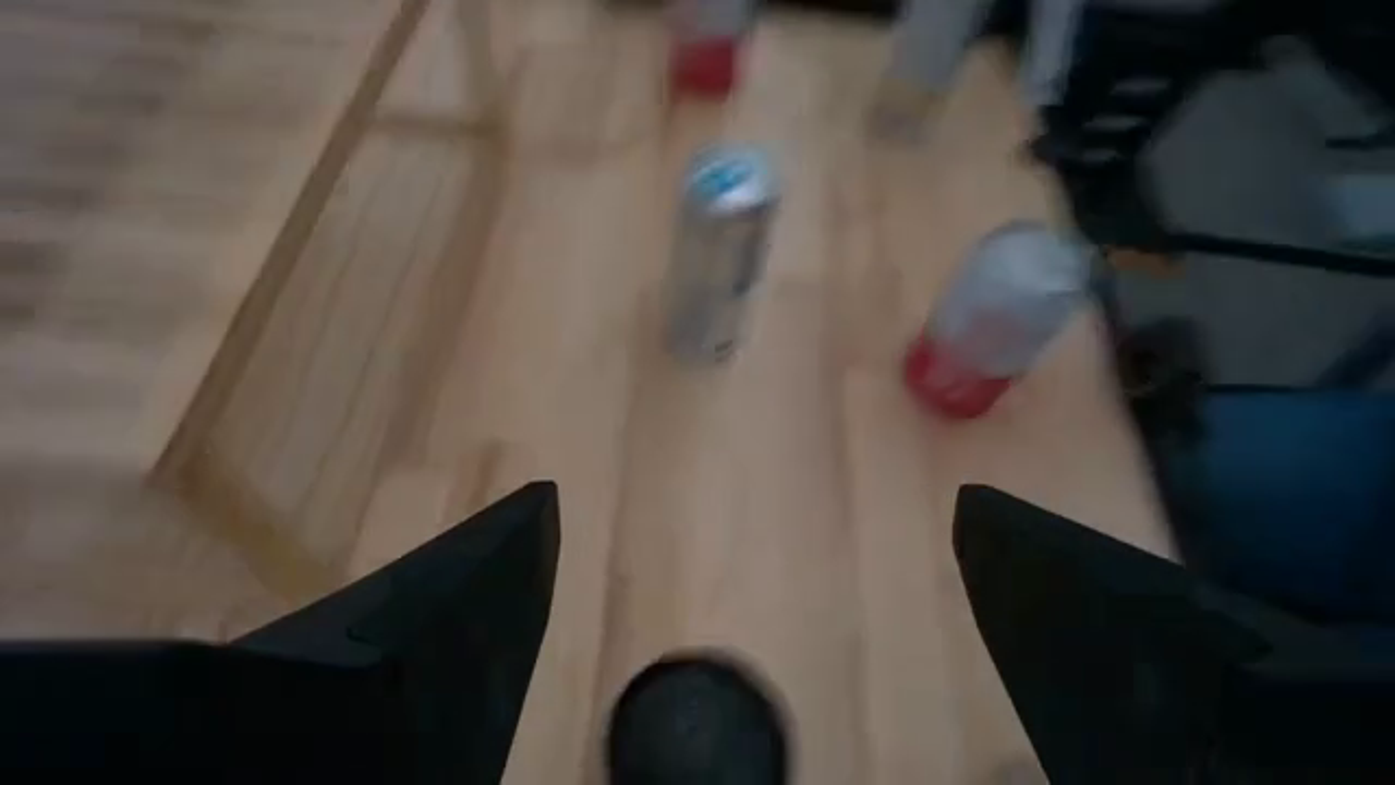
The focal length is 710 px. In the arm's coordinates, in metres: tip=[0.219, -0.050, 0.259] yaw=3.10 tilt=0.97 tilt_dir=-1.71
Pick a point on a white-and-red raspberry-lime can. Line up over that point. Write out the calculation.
White-and-red raspberry-lime can: pixel (1014, 295)
Where the gripper would land: (648, 774)
Gap right in the picture ≈ 0.173 m
Gap up in the picture ≈ 0.207 m
Picture right, in the arm's axes = (cos(yaw), sin(yaw)) = (cos(3.10), sin(3.10)) = (-0.999, 0.042)
Picture up, in the arm's axes = (-sin(yaw), cos(yaw)) = (-0.042, -0.999)
Move = gap right × picture right + gap up × picture up = 0.173 × (-0.999, 0.042) + 0.207 × (-0.042, -0.999) = (-0.182, -0.200) m
Goal = tip + move = (0.219, -0.050) + (-0.182, -0.200) = (0.037, -0.250) m
Length of the move = √((-0.182)² + (-0.200)²) = 0.270 m
Lined up to begin with (within 0.02 m)? 0.270 ≥ 0.02, so no
